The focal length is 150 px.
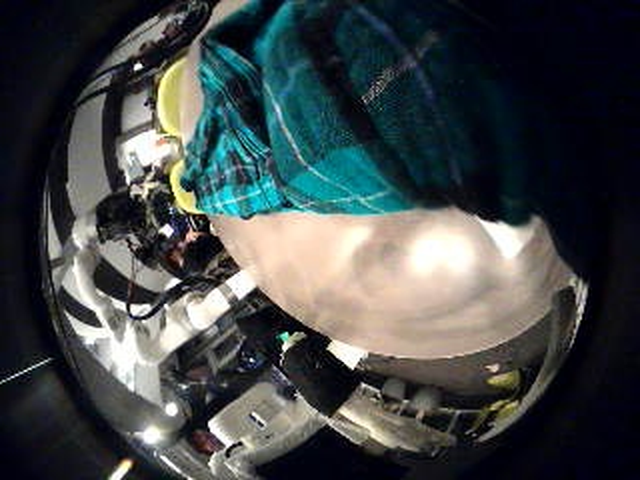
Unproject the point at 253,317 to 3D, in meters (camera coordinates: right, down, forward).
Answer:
(-0.269, 0.347, 0.573)

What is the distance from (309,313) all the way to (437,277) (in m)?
0.254

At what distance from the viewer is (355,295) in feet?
0.559

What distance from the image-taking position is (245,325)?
516 mm

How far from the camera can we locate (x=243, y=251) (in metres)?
0.366

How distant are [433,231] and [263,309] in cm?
71.9

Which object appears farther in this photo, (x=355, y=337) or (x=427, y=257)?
(x=355, y=337)

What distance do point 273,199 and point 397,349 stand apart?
0.846ft

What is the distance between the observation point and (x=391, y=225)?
0.105 metres

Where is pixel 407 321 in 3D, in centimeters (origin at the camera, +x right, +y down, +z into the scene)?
(10.1, 9.3, 13.6)

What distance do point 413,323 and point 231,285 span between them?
0.591m

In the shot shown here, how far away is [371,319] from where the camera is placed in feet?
0.571

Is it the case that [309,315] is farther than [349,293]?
Yes

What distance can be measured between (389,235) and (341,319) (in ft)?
0.567

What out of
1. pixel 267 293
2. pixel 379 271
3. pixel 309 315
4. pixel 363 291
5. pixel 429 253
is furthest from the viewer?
pixel 267 293

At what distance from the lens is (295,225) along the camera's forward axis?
0.177 m

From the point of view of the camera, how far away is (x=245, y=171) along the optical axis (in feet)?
0.514

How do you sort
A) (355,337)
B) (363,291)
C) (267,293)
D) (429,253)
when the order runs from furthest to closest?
(267,293) > (355,337) > (363,291) > (429,253)

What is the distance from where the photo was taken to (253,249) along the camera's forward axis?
12.14 inches

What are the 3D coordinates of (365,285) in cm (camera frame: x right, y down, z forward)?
(5.3, 5.2, 15.2)

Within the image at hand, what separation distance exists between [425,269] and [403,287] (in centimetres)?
3.0

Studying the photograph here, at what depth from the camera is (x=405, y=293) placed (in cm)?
12.4

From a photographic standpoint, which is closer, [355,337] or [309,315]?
[355,337]
